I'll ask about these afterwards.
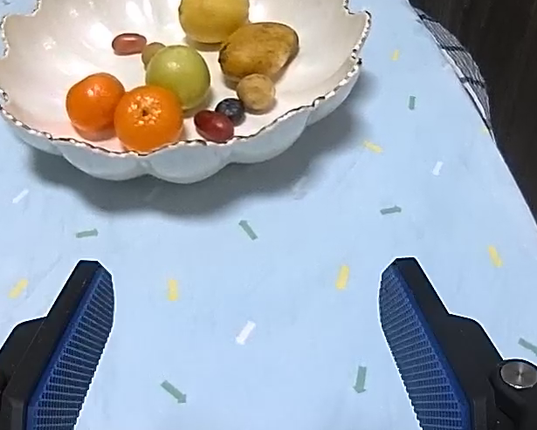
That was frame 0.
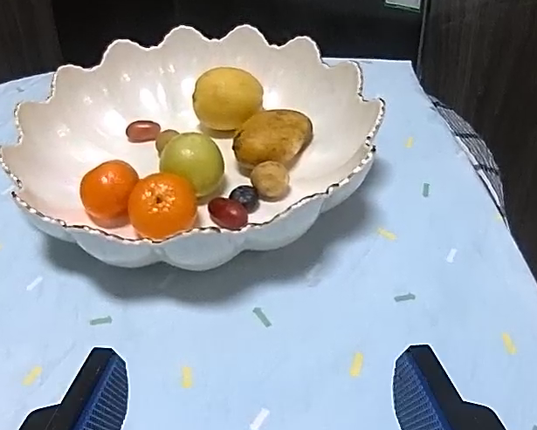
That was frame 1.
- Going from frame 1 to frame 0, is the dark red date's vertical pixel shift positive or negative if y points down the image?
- negative
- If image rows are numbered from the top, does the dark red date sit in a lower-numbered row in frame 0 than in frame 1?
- yes
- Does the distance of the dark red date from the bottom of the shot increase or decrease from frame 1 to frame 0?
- increase
